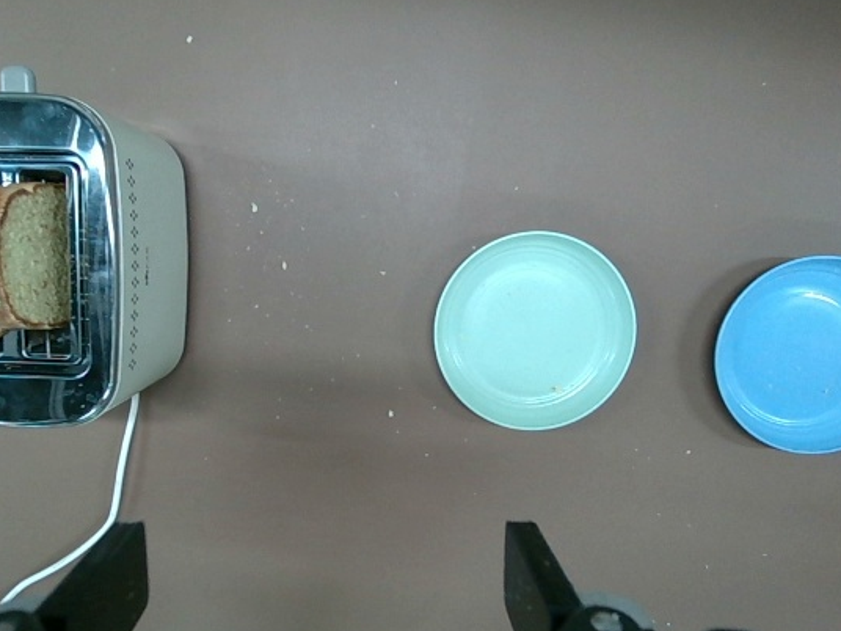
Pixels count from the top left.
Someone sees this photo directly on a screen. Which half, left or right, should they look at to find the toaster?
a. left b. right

a.

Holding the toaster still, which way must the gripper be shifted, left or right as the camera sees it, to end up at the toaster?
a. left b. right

a.

